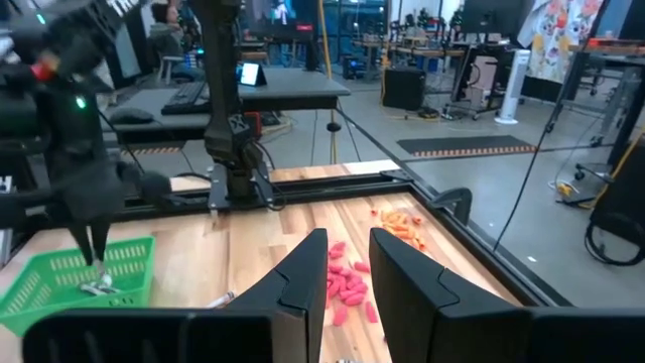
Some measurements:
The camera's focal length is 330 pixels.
### I'd like to know which is nearer the camera: the point at (530, 261) or the point at (57, 232).
the point at (57, 232)

### Given the point at (73, 110) and the point at (81, 281), return the one closer to the camera.
the point at (73, 110)

### Can you tell if the point at (358, 69) is more than 400 centimetres away from the camera?
yes

### distance from camera to the point at (217, 220)? A rough figure will do. Say it as you would aloud.
sixty-two centimetres

